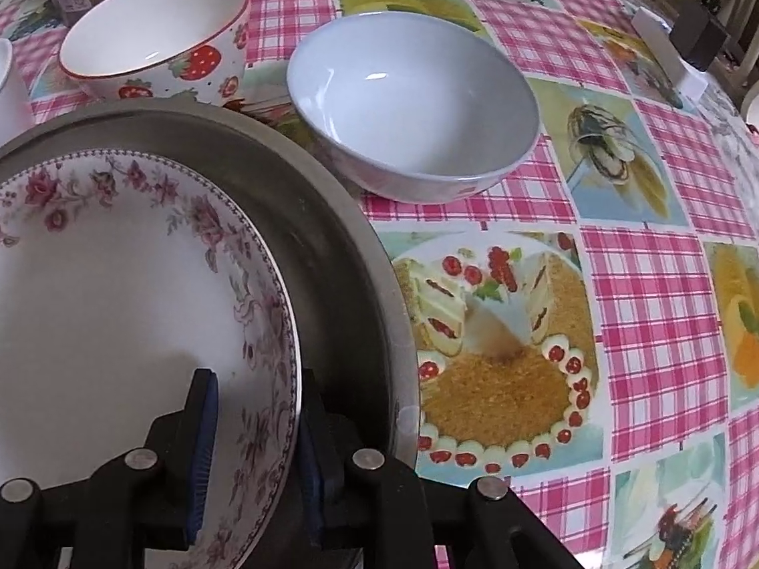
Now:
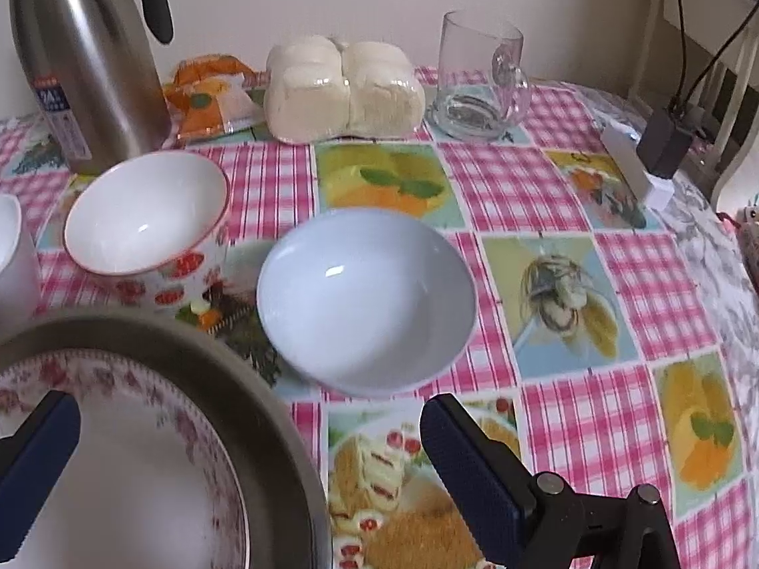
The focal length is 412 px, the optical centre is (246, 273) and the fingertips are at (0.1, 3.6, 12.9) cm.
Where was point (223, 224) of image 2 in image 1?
[242, 25]
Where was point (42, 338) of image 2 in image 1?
[30, 153]
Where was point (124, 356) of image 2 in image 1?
[128, 150]
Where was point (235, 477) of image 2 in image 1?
[275, 270]
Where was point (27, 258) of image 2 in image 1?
[19, 103]
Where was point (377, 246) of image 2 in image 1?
[420, 50]
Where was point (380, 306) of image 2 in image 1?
[429, 109]
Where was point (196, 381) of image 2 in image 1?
[219, 167]
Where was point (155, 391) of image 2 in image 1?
[166, 182]
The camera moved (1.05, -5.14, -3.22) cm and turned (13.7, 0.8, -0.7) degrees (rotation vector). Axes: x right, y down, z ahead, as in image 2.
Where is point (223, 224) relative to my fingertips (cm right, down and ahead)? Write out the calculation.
Same point in image 1: (242, 25)
Lens distortion: too large to triangulate
Depth ≈ 23.8 cm
Right of the camera = (x − centre x) × depth ÷ focal length = (223 − 246) × 23.8 ÷ 412 = -1.3 cm
Down from the camera = (y − centre y) × depth ÷ focal length = (224 − 273) × 23.8 ÷ 412 = -2.8 cm
Offset = (right, down, depth) − fingertips = (-1.3, -2.8, 23.8) − (0.1, 3.6, 12.9) = (-1.4, -6.4, 10.9) cm
Between the fingers? no
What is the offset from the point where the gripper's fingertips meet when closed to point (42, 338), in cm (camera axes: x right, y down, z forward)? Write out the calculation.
Same point in image 1: (30, 153)
Lens distortion: too large to triangulate
Depth ≈ 20.1 cm
Right of the camera ≈ -11.0 cm
Down from the camera ≈ 3.5 cm
Offset = (right, down, depth) − fingertips = (-11.0, 3.5, 20.1) − (0.1, 3.6, 12.9) = (-11.1, -0.1, 7.2) cm
Between the fingers? no
